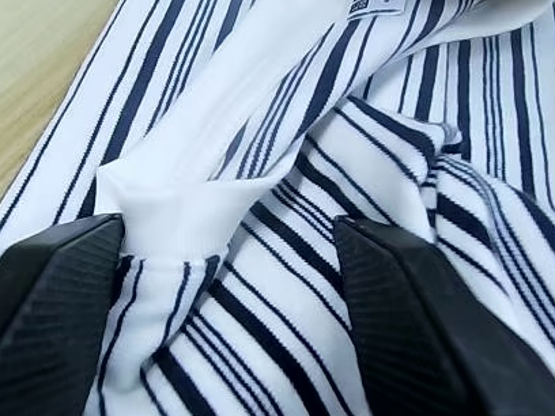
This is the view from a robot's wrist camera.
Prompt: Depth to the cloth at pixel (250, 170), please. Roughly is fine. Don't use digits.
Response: One hundred four millimetres

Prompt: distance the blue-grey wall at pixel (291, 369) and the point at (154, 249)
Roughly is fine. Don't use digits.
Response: Blue-grey wall not found

